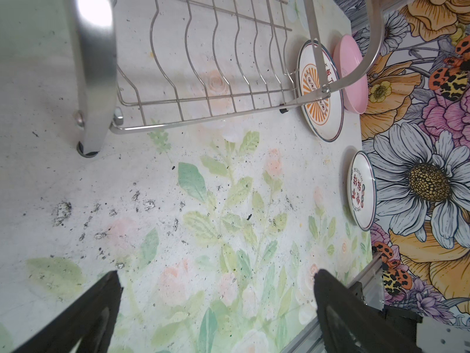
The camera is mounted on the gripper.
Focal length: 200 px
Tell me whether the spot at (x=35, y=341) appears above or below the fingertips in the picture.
In the picture, the spot at (x=35, y=341) is below the fingertips.
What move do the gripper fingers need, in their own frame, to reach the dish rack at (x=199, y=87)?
The fingertips will meet the dish rack at (x=199, y=87) after a gripper-frame move of 2.1 centimeters to the left, 6.3 centimeters up and 20.4 centimeters forward.
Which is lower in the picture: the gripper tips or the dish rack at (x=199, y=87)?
The gripper tips are lower in the picture.
